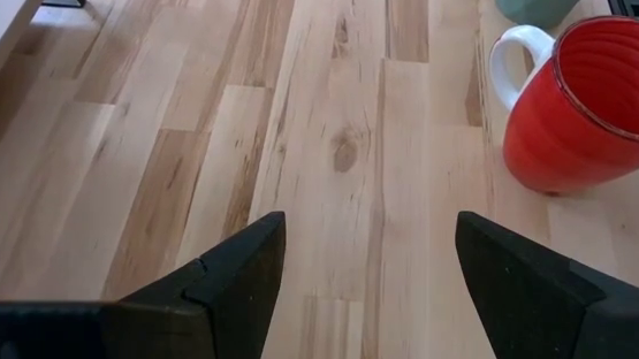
Question: Swinging the camera right or left: which one points it more at the round red ceramic mug?
Answer: right

Question: If the round red ceramic mug must end up exactly halfway across the photo, which way does it travel, left or right?
Answer: left

